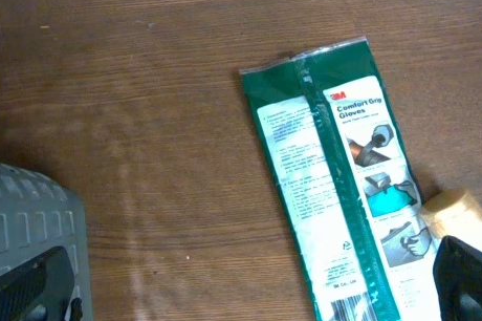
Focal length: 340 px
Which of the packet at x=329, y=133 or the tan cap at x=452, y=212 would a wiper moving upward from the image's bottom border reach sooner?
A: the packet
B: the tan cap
B
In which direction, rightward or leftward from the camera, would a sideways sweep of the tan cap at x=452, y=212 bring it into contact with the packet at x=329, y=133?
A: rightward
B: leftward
B
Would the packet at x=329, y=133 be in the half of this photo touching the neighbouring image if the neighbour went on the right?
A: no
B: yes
B
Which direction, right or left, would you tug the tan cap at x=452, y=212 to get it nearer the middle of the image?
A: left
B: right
A
